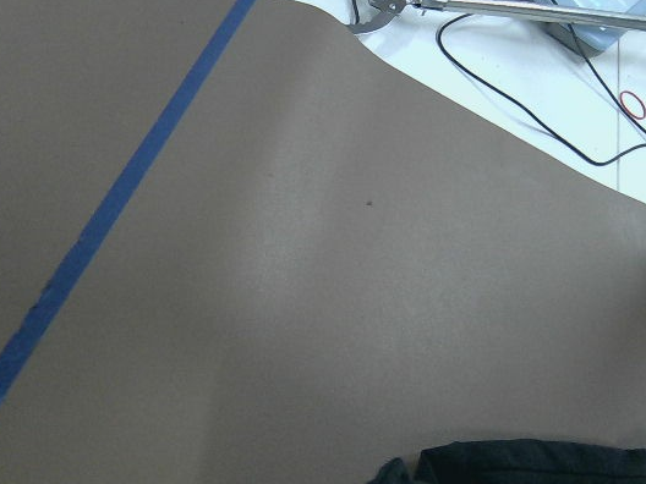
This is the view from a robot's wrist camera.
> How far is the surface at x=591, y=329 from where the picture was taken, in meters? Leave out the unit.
0.352
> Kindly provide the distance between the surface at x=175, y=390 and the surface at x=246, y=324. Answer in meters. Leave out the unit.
0.044
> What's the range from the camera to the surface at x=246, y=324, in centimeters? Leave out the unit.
27.2
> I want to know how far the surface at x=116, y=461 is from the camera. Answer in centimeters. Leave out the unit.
22.8
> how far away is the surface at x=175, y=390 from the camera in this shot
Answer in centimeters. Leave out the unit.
24.8
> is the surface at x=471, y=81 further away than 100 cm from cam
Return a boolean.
false
